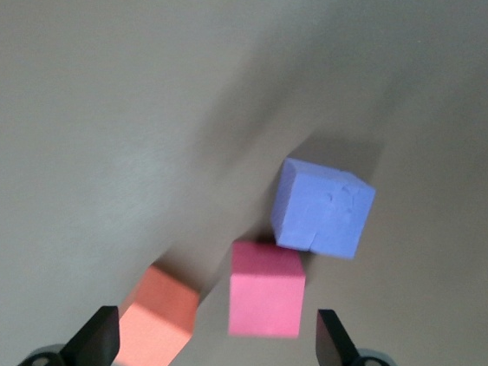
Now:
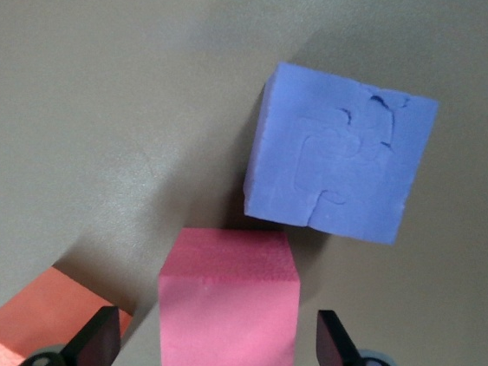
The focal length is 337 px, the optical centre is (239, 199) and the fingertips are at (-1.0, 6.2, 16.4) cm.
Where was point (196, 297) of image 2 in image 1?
[250, 286]
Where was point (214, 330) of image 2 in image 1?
[258, 303]
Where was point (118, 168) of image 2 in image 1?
[193, 206]
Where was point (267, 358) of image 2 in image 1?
[286, 318]
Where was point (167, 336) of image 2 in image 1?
[234, 306]
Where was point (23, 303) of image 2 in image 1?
[145, 288]
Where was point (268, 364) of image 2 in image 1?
[286, 321]
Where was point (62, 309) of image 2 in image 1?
[164, 291]
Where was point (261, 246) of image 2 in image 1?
[282, 255]
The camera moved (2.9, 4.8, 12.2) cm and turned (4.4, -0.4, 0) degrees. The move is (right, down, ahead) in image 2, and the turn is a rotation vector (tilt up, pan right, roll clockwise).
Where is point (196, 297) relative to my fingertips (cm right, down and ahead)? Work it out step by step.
In image 1: (250, 286)
Lens distortion: small
With the camera's turn undone = (250, 286) rotated by (-4.4, 0.4, 0) degrees = (253, 314)
Parallax in x = 253 − 196 = 57 px
Pixels from centre = 253 − 239 = 14 px
Depth = (focal length × move right − pixels from centre × move ahead) ÷ parallax = (337 × 2.9 − 14 × 12.2) ÷ 57 = (977.3 − 170.8) ÷ 57 = 806.5 ÷ 57 = 14.1 cm
Right of the camera = (x − centre x) × depth ÷ focal length = (196 − 239) × 14.1 ÷ 337 = -1.8 cm
Down from the camera = (y − centre y) × depth ÷ focal length = (297 − 199) × 14.1 ÷ 337 = 4.1 cm
Offset = (right, down, depth) − fingertips = (-1.8, 4.1, 14.1) − (-1.0, 6.2, 16.4) = (-0.8, -2.1, -2.3) cm
Between the fingers? no
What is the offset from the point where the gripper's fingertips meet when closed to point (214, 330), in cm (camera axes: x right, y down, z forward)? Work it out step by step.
In image 1: (258, 303)
Lens distortion: small
With the camera's turn undone = (258, 303) rotated by (-4.4, 0.4, 0) degrees = (261, 332)
Parallax in x = 261 − 214 = 47 px
Pixels from centre = 261 − 239 = 22 px
Depth = (focal length × move right − pixels from centre × move ahead) ÷ parallax = (337 × 2.9 − 22 × 12.2) ÷ 47 = (977.3 − 268.4) ÷ 47 = 708.9 ÷ 47 = 15.1 cm
Right of the camera = (x − centre x) × depth ÷ focal length = (214 − 239) × 15.1 ÷ 337 = -1.1 cm
Down from the camera = (y − centre y) × depth ÷ focal length = (330 − 199) × 15.1 ÷ 337 = 5.9 cm
Offset = (right, down, depth) − fingertips = (-1.1, 5.9, 15.1) − (-1.0, 6.2, 16.4) = (-0.1, -0.3, -1.3) cm
Between the fingers? yes
